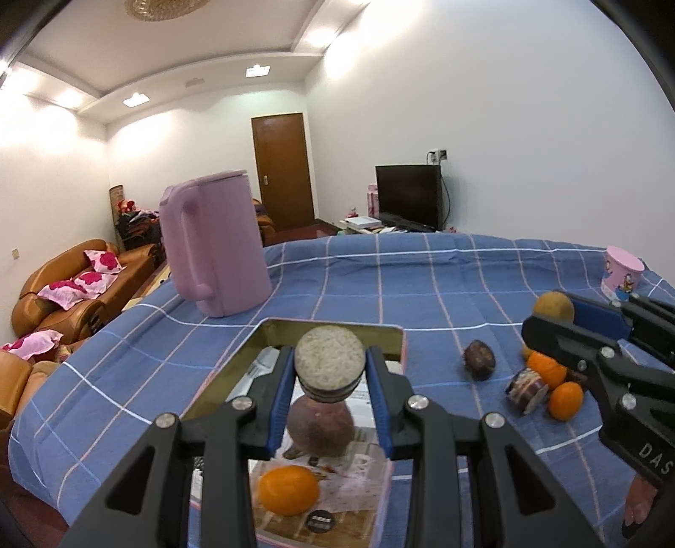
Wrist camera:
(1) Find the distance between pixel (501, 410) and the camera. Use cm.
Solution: About 16.9 cm.
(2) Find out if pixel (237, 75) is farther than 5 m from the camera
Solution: no
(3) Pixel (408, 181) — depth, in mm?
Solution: 1756 mm, roughly.
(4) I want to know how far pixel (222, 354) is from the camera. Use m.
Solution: Depth: 0.280 m.
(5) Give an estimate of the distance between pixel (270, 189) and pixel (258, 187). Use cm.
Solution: They're about 20.4 cm apart.
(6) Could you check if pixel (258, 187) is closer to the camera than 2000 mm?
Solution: no
